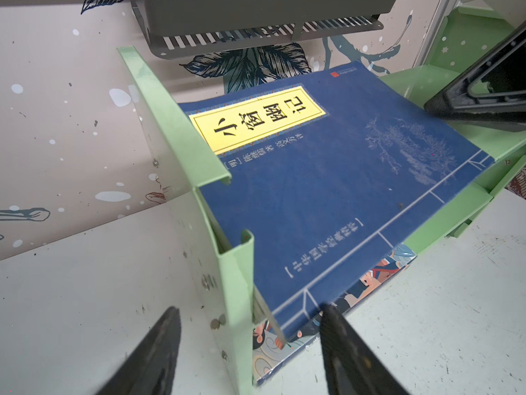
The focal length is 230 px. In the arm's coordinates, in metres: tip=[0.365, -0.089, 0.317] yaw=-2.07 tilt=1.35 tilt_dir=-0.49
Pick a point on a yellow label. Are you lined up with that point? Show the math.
Yellow label: pixel (233, 125)
Where the gripper would land if it went straight down: (247, 317)
Gap right in the picture ≈ -0.008 m
Gap up in the picture ≈ 0.098 m
Picture right, in the arm's axes = (cos(yaw), sin(yaw)) = (cos(-2.07), sin(-2.07)) = (-0.479, -0.878)
Picture up, in the arm's axes = (-sin(yaw), cos(yaw)) = (0.878, -0.479)
Move = gap right × picture right + gap up × picture up = -0.008 × (-0.479, -0.878) + 0.098 × (0.878, -0.479) = (0.090, -0.040) m
Target = tip + move = (0.365, -0.089) + (0.090, -0.040) = (0.455, -0.129) m
Length of the move = √(0.090² + (-0.040)²) = 0.098 m
Lined up (within 0.02 m)? 0.098 ≥ 0.02, so no
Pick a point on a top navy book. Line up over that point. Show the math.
Top navy book: pixel (344, 179)
Where the gripper would land if it went straight down: (247, 317)
Gap right in the picture ≈ 0.056 m
Gap up in the picture ≈ 0.065 m
Picture right, in the arm's axes = (cos(yaw), sin(yaw)) = (cos(-2.07), sin(-2.07)) = (-0.479, -0.878)
Picture up, in the arm's axes = (-sin(yaw), cos(yaw)) = (0.878, -0.479)
Move = gap right × picture right + gap up × picture up = 0.056 × (-0.479, -0.878) + 0.065 × (0.878, -0.479) = (0.030, -0.080) m
Target = tip + move = (0.365, -0.089) + (0.030, -0.080) = (0.395, -0.169) m
Length of the move = √(0.030² + (-0.080)²) = 0.085 m
Lined up before moving (within 0.02 m)? 0.085 ≥ 0.02, so no
